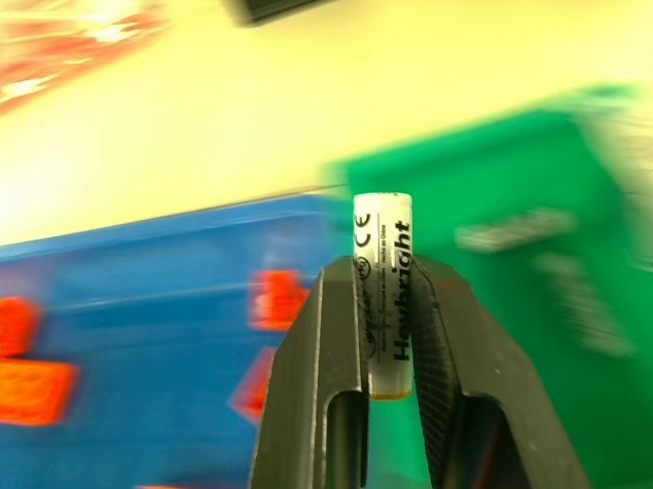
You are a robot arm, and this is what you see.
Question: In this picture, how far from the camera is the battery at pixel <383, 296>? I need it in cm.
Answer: 8.8

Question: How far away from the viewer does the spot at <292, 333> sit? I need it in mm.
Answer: 69

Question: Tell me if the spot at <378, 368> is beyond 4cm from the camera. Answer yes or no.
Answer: yes

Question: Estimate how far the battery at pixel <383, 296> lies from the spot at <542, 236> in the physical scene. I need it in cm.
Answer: 14.4

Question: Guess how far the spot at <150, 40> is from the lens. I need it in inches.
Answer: 13.6

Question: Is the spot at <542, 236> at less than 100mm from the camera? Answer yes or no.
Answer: no

